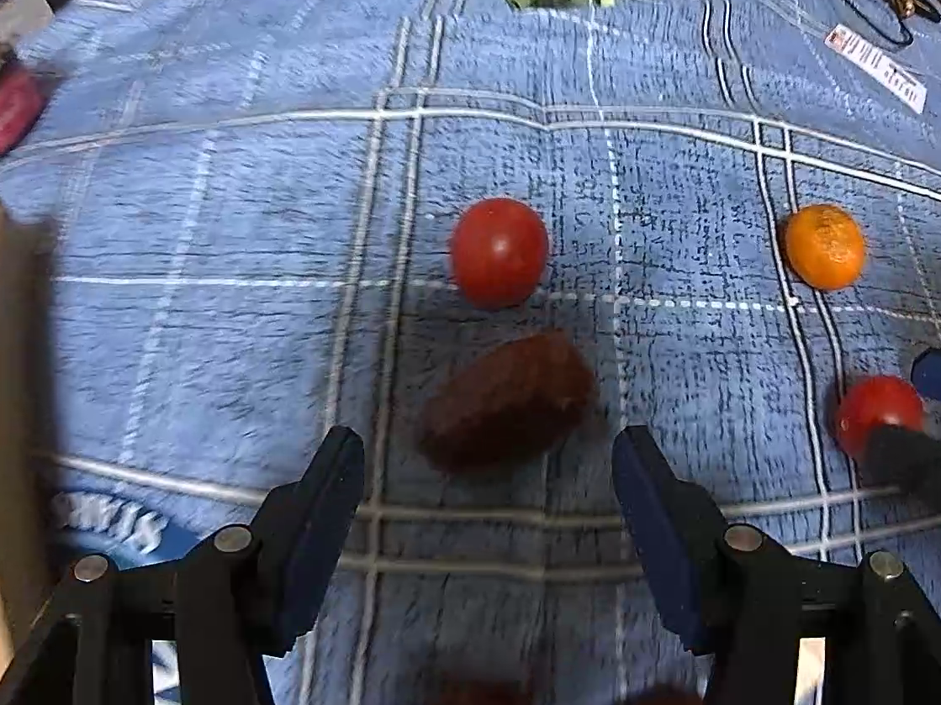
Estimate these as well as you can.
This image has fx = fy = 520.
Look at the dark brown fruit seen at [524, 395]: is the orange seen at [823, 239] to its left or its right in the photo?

right

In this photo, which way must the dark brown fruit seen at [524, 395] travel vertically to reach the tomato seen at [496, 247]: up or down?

up

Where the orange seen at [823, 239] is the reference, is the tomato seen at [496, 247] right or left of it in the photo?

left

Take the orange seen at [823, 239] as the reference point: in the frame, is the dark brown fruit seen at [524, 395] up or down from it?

down

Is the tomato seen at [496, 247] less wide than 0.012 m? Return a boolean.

False

